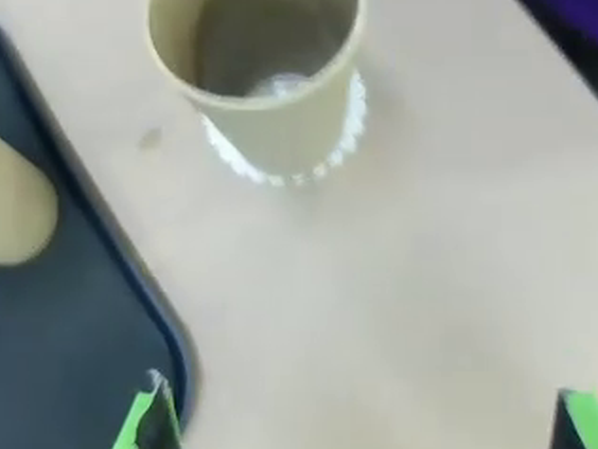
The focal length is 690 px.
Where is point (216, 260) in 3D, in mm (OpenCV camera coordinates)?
(-48, 21, 394)

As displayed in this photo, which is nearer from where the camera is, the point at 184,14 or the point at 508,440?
the point at 184,14

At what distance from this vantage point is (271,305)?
387mm

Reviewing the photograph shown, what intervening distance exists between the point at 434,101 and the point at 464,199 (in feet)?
0.205

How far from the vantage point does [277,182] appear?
0.399 meters

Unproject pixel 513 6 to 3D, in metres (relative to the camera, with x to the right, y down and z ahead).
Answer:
(0.135, -0.139, 0.407)

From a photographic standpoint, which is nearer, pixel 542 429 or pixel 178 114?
pixel 542 429

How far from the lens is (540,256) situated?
1.241 ft

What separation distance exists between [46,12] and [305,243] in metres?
0.241

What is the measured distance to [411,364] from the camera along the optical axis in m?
0.375

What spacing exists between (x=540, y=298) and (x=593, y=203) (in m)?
0.066

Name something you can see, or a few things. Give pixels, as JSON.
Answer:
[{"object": "white scalloped paper doily", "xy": [351, 125]}, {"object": "coaster", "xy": [241, 158]}]

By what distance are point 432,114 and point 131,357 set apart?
0.226 meters

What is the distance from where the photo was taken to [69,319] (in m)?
0.392

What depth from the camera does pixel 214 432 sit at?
0.378 m

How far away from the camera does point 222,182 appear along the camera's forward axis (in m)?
0.402

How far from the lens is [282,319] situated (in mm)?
385
